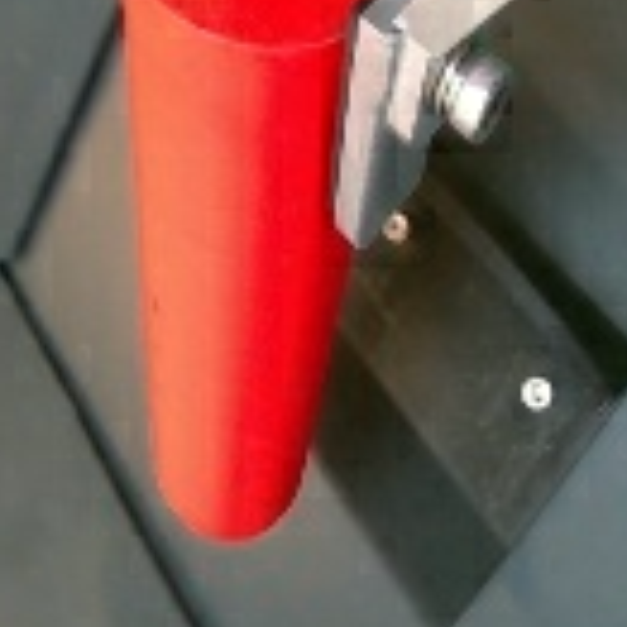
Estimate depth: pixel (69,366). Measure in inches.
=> ~17.6 inches
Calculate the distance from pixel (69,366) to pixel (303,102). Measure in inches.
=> ~14.4 inches
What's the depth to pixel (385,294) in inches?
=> ~13.1 inches
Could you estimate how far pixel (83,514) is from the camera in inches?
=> ~16.3 inches
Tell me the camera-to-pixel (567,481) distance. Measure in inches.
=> ~12.1 inches
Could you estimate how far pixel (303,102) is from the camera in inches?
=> ~4.6 inches
